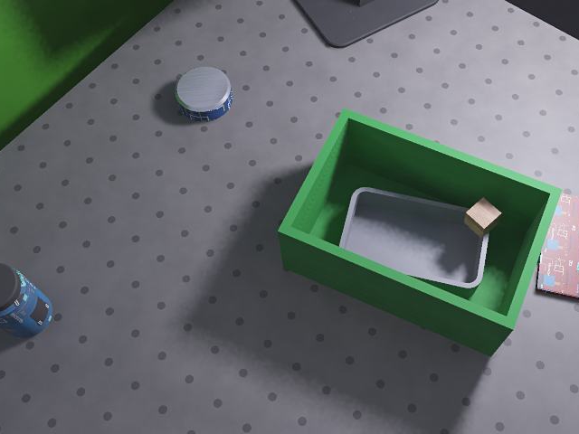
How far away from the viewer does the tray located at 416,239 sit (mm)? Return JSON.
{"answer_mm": 953}
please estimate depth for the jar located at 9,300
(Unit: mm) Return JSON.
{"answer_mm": 827}
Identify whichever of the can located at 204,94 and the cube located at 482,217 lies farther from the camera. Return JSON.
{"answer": "can"}
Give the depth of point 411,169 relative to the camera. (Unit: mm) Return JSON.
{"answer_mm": 949}
